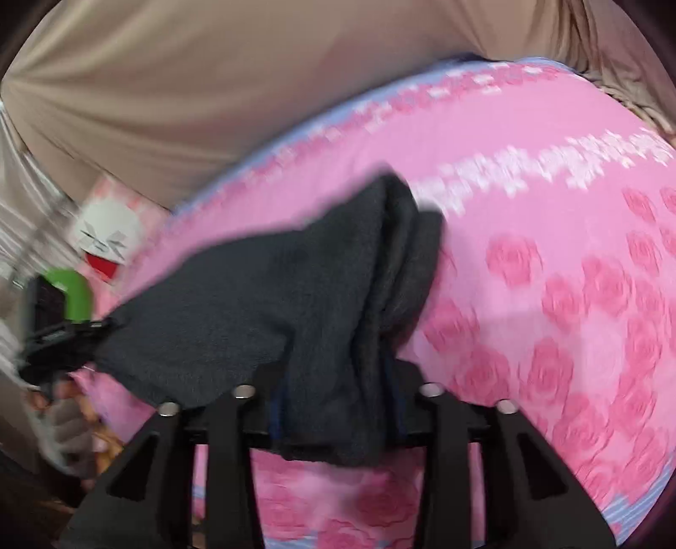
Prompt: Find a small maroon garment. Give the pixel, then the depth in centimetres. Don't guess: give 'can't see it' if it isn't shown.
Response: can't see it

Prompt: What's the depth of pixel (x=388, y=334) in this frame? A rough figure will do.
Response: Close to 13 centimetres.

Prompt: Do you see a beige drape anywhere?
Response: Yes

